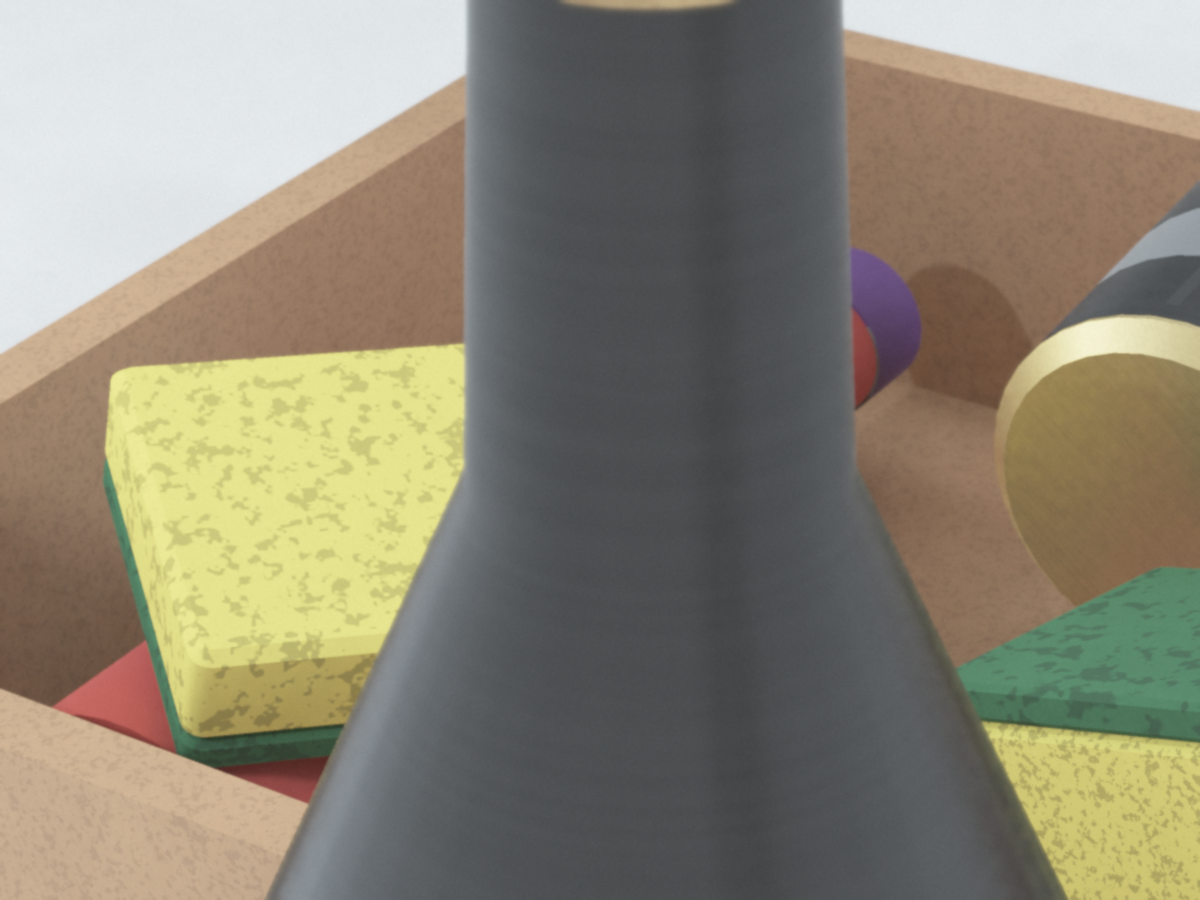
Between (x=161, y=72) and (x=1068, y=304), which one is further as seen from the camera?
(x=161, y=72)

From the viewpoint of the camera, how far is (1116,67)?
0.97 meters

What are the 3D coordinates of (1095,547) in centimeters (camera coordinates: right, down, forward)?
(8.0, 1.6, 62.4)

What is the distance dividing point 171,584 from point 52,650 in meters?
0.11

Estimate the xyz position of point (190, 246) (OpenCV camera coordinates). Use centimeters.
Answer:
(-7.6, -3.8, 72.1)

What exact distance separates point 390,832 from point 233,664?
0.887 ft

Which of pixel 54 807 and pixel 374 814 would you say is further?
pixel 54 807

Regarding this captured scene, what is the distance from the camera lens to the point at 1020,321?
79.7 cm

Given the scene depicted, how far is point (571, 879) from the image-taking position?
304 millimetres

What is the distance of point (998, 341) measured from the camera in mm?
802

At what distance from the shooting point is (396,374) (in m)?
0.64

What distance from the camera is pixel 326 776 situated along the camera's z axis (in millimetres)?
329

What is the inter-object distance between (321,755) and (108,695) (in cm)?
3.7

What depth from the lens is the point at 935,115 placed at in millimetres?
787

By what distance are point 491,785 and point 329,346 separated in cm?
44.8

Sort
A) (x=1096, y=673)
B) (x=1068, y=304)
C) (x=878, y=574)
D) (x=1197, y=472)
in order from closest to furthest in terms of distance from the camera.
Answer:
1. (x=878, y=574)
2. (x=1096, y=673)
3. (x=1197, y=472)
4. (x=1068, y=304)

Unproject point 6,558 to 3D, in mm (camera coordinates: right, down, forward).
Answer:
(-105, 19, 681)

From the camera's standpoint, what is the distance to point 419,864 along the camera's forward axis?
31.1 cm

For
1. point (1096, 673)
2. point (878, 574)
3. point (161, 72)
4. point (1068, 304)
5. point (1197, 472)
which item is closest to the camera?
point (878, 574)

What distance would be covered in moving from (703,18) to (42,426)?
41.5 cm

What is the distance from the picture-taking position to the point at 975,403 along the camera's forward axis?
0.81 metres

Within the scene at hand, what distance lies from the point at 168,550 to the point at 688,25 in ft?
1.08
